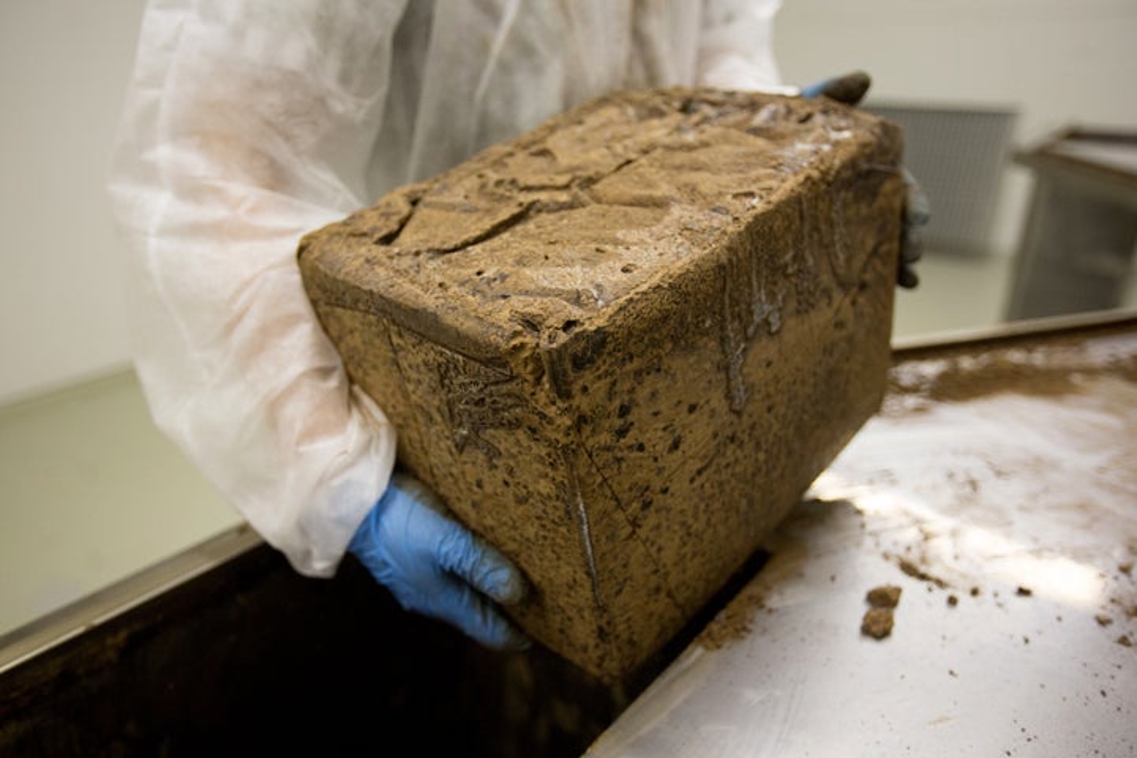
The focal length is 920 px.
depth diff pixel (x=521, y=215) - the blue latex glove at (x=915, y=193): -14.3 centimeters
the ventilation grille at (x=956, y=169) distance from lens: 244.4 centimeters
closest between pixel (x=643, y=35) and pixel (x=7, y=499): Pixel (x=643, y=35)
